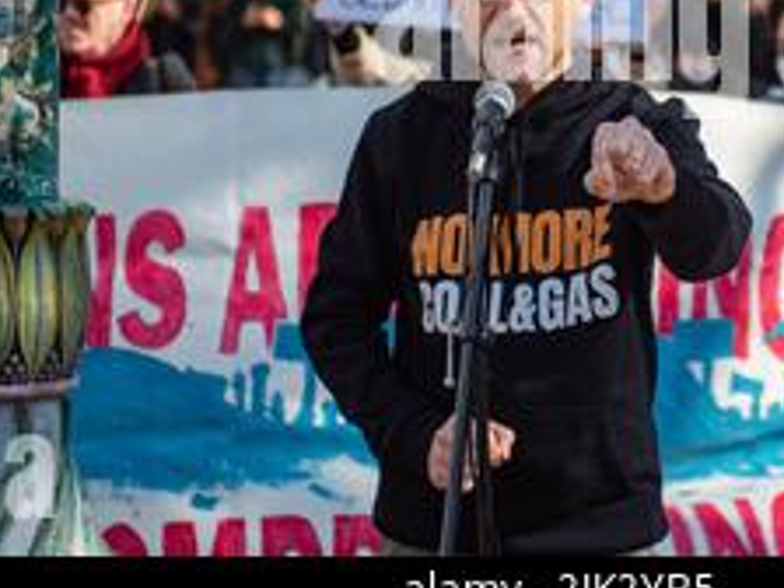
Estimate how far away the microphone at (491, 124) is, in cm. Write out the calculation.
Edges: (496, 80), (487, 179)
True size across the line of sight ≈ 12.8 cm
Size in the image = √((496 − 487)² + (179 − 80)²) = 99 px
Focal length ≈ 2890 px
Depth = focal length × true size ÷ size in the image = 2890 × 12.8 ÷ 99 = 373.7 cm
